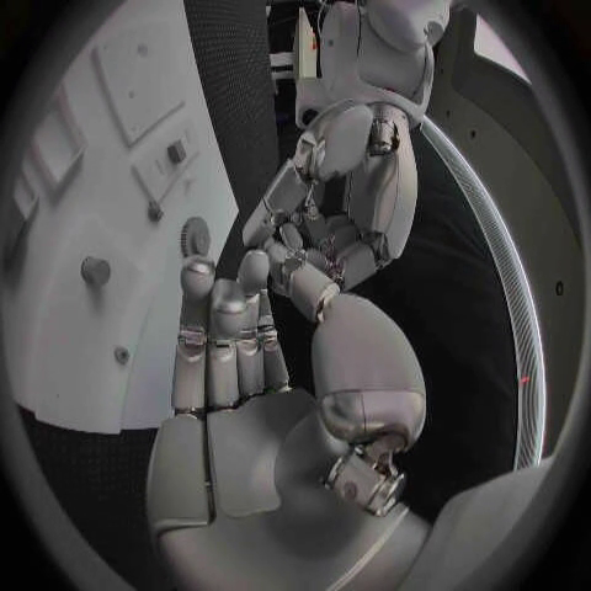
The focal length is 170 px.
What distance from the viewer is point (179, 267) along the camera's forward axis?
0.674ft

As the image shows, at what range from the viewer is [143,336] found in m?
0.148
